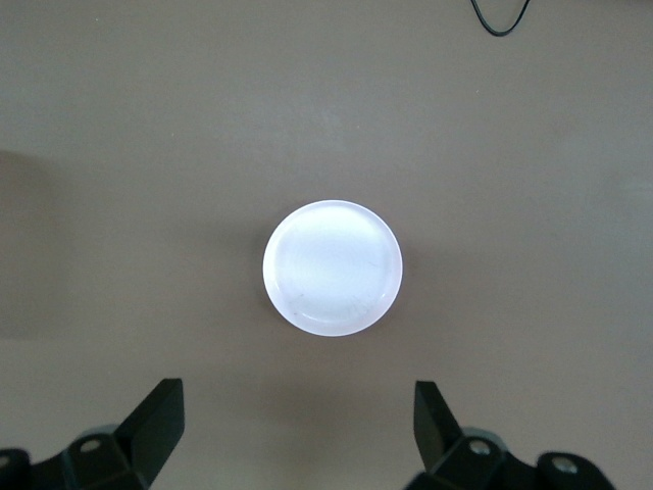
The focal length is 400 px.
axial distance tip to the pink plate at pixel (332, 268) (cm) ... 36.9
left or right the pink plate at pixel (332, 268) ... right
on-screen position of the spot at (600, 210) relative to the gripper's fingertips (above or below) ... above
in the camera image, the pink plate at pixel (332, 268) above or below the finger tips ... above
